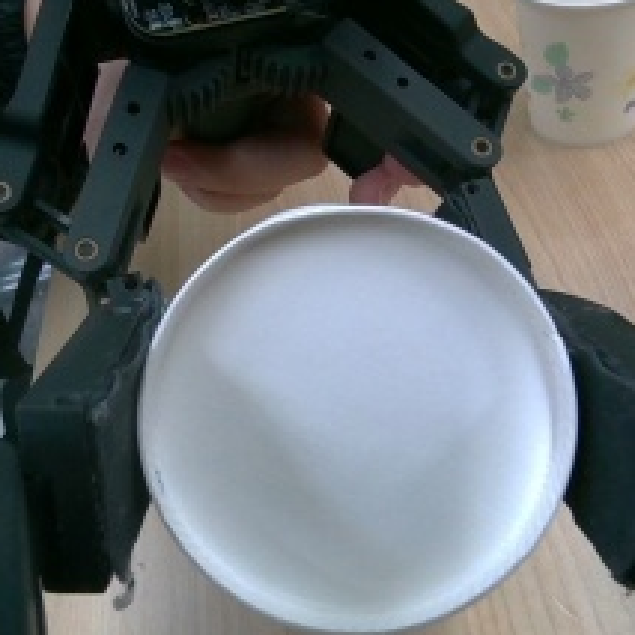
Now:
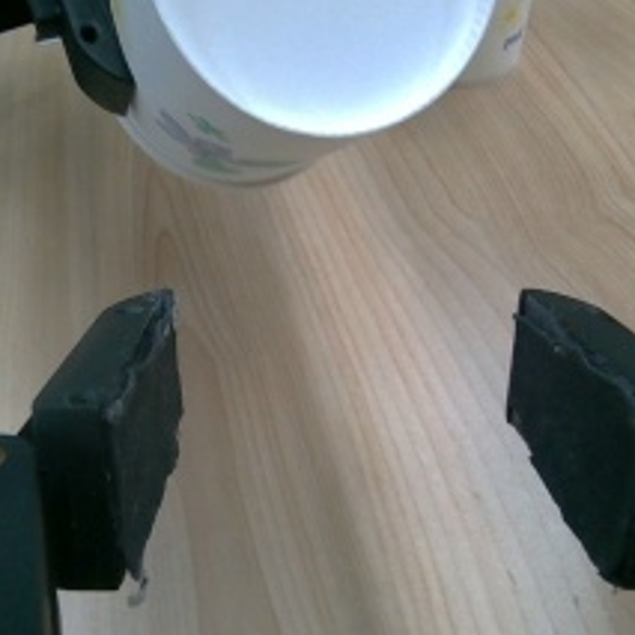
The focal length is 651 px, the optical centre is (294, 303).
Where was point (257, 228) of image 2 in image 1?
hidden
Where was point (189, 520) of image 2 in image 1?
hidden
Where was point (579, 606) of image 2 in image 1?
out of view
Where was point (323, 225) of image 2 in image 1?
hidden
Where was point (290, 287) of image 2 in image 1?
hidden
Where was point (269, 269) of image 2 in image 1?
hidden
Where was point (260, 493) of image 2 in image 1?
hidden
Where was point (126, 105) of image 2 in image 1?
moved
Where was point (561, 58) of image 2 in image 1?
out of view
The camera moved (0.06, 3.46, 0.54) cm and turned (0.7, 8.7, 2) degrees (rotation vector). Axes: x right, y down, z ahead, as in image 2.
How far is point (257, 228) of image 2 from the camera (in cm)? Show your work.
Same point in image 1: hidden, so can't triangulate
Depth: about 29.6 cm
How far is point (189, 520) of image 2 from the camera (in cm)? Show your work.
Same point in image 1: hidden, so can't triangulate
Depth: about 21.4 cm
